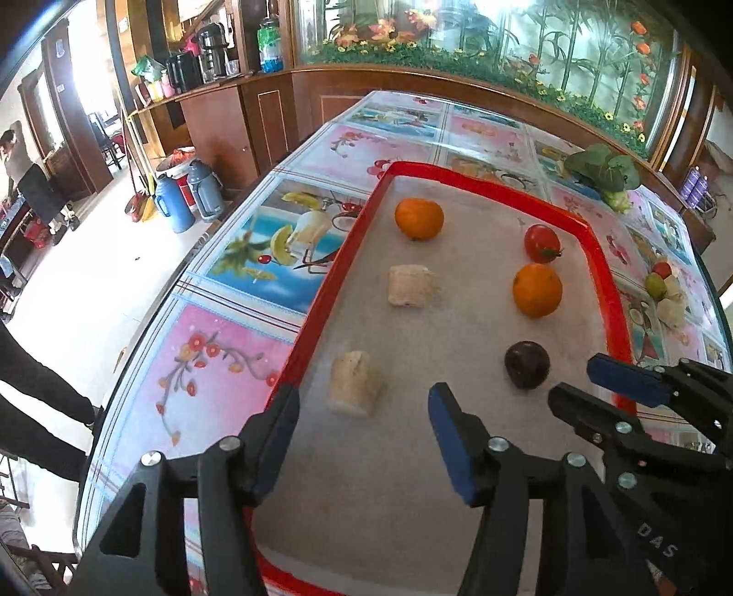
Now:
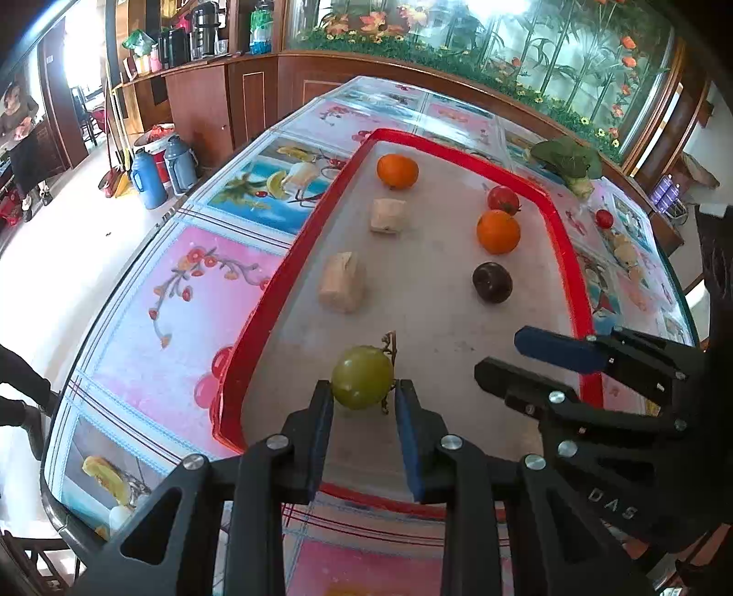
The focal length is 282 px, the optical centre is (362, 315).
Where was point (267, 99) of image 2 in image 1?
[286, 118]
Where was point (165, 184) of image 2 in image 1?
[191, 208]
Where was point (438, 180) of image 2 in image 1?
[466, 222]
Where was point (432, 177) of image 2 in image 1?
[460, 218]
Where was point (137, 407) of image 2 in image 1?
hidden
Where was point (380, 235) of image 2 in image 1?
[400, 310]
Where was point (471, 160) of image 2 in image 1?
[503, 191]
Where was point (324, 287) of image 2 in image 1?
[332, 397]
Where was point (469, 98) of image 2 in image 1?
[491, 102]
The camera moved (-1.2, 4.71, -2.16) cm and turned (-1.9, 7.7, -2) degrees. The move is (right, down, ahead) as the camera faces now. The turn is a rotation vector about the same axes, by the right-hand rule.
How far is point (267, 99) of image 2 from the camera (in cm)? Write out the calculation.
Same point in image 1: (286, 118)
Lens distortion: too large to triangulate
Estimated depth ~ 100.5 cm
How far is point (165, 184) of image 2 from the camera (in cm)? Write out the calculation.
Same point in image 1: (191, 208)
Lens distortion: too large to triangulate
Estimated depth ~ 117.2 cm
